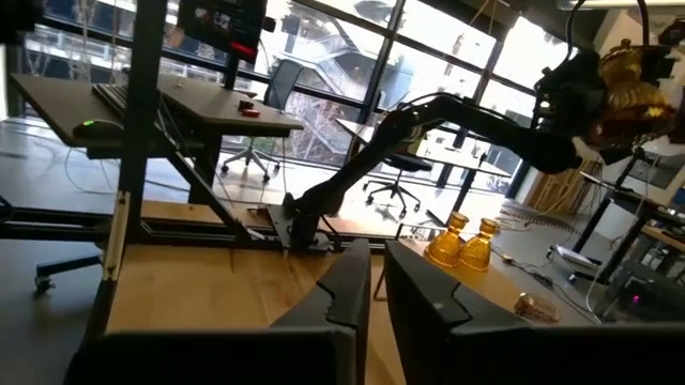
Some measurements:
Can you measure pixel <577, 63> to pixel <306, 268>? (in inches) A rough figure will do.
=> 24 in
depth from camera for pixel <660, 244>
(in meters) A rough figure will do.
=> 2.56 m
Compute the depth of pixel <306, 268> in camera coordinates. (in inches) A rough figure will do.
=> 30 in
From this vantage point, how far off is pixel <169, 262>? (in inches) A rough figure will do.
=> 25 in
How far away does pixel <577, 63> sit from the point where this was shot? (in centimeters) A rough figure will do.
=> 43 cm
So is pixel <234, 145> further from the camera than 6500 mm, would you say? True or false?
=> false
